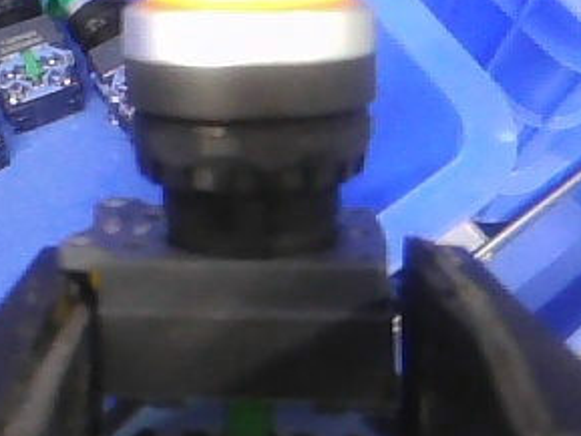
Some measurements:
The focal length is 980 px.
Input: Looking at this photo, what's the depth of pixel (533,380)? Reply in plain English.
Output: The distance between the lens and pixel (533,380) is 8.5 centimeters.
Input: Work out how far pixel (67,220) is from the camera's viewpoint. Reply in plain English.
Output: Seen from the camera, pixel (67,220) lies at a depth of 42.4 centimeters.
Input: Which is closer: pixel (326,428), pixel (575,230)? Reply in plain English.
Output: Of pixel (326,428) and pixel (575,230), the shallower in depth is pixel (326,428).
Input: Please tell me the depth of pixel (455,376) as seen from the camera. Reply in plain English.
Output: Pixel (455,376) lies at roughly 9.7 centimeters from the camera.
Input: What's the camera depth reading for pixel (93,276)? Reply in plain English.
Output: Relative to the camera, pixel (93,276) sits at a depth of 10.7 centimeters.
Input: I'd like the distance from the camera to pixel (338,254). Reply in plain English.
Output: Pixel (338,254) is at a depth of 10.7 centimeters.
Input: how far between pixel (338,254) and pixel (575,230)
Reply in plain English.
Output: The distance separating pixel (338,254) and pixel (575,230) is roughly 104.6 centimeters.
